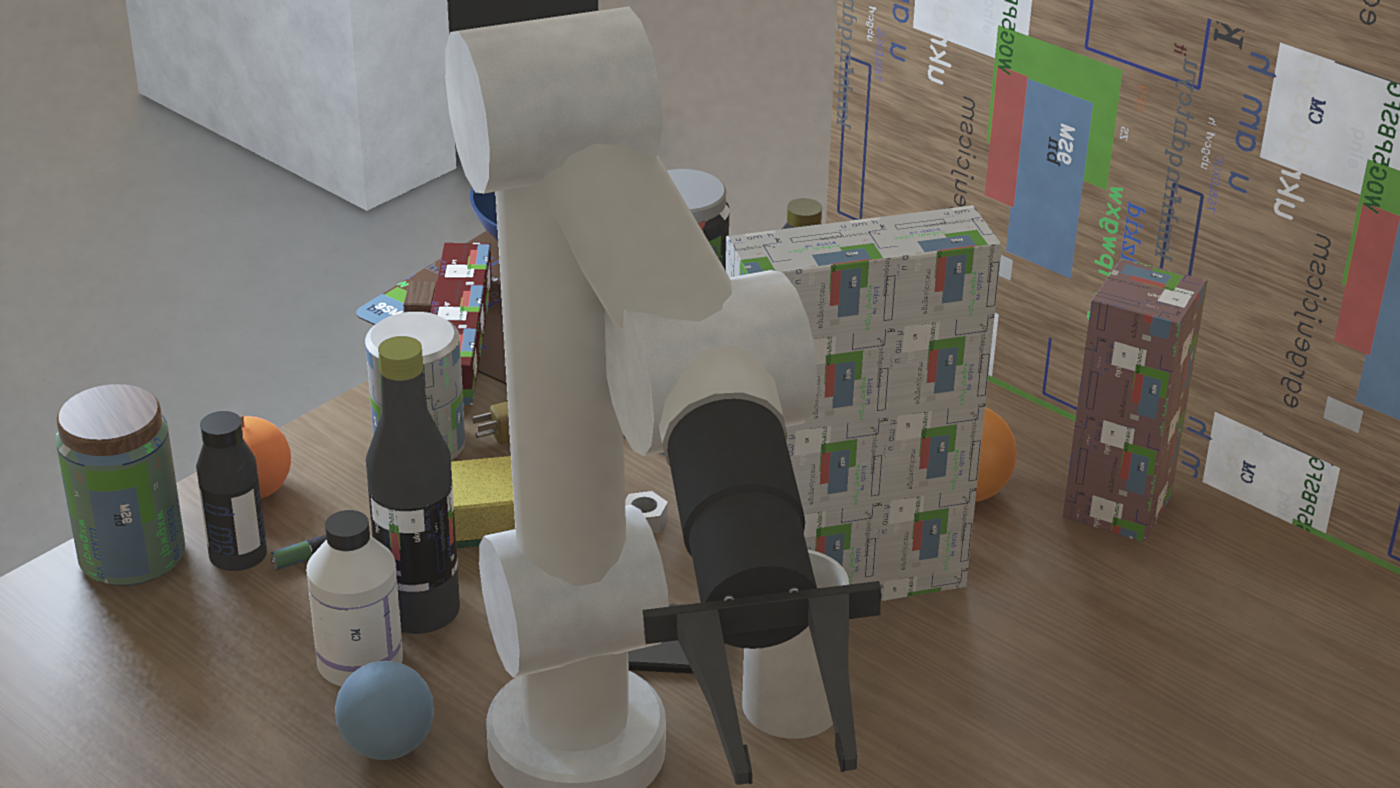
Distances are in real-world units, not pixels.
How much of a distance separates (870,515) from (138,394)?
54.6cm

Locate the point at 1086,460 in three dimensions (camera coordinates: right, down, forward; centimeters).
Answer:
(29.8, 5.1, 171.4)

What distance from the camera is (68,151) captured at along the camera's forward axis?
357.6 centimetres

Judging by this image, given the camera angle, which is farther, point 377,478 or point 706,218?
point 706,218

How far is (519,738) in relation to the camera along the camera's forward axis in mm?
1488

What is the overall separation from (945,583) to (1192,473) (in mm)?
582

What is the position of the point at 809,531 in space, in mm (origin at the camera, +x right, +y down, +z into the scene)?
(79, 100, 1608)

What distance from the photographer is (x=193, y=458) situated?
2893 mm

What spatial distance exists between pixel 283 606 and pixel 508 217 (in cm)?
49.8

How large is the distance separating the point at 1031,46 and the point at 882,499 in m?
0.647

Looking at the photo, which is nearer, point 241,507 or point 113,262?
point 241,507

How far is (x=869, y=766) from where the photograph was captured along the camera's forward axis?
1520mm

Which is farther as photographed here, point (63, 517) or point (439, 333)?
point (63, 517)

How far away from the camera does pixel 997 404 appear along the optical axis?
1882 millimetres

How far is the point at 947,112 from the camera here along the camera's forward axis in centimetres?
218.8

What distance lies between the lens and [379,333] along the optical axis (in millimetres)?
1758

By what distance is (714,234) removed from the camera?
1.949m
